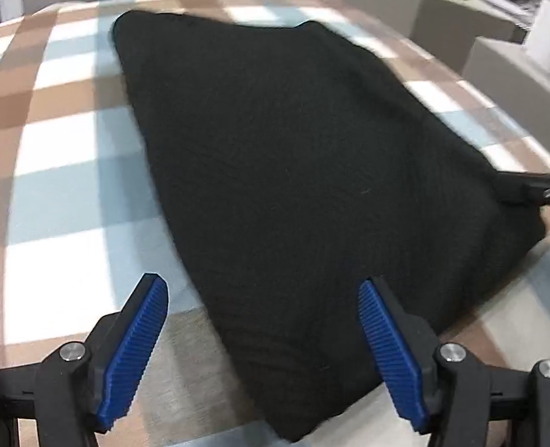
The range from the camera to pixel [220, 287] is 6 inches.
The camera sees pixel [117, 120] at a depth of 11 inches.
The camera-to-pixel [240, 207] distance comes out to 8 inches.
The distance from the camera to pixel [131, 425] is 6 inches.
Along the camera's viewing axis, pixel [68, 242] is 8 inches out.
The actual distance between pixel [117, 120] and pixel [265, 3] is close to 17 inches.
